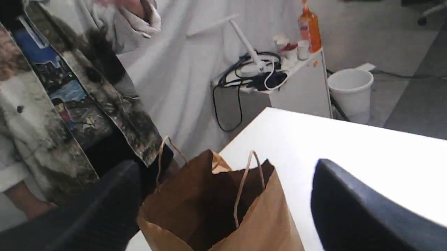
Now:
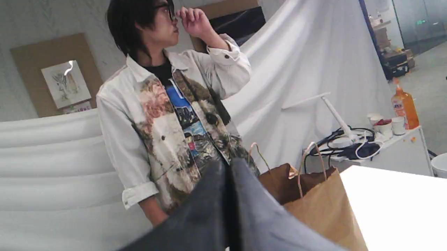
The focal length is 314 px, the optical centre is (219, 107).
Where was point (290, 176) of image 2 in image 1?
[213, 169]
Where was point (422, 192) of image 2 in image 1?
[341, 144]
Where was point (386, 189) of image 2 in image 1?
[304, 139]
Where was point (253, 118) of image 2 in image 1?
[152, 52]
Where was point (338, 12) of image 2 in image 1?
out of view
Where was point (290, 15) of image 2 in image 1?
out of view
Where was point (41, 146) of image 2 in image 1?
out of view
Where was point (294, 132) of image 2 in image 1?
[200, 63]
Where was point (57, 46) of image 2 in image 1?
out of view
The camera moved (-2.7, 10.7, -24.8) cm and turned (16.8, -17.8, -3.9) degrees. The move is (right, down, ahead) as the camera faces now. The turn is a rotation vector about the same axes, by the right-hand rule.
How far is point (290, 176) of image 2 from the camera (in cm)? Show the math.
In image 1: (213, 169)
Lens distortion: small
Corrected for the turn = (213, 169) rotated by (-16.8, 17.8, 3.9) degrees = (311, 283)
Parallax in y = 283 − 176 = 107 px
Pixels from centre = 283 − 107 = 176 px
Depth = (focal length × move down − pixels from centre × move ahead) / parallax = (314 × 10.7 − 176 × (-24.8)) / 107 = (3359.8 − (-4364.8)) / 107 = 7724.6 / 107 = 72.2 cm
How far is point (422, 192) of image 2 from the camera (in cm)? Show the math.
In image 1: (341, 144)
Lens distortion: small
Corrected for the turn = (341, 144) rotated by (-16.8, 17.8, 3.9) degrees = (487, 279)
Parallax in y = 279 − 192 = 87 px
Pixels from centre = 279 − 107 = 172 px
Depth = (focal length × move down − pixels from centre × move ahead) / parallax = (314 × 10.7 − 172 × (-24.8)) / 87 = (3359.8 − (-4265.6)) / 87 = 7625.4 / 87 = 87.6 cm
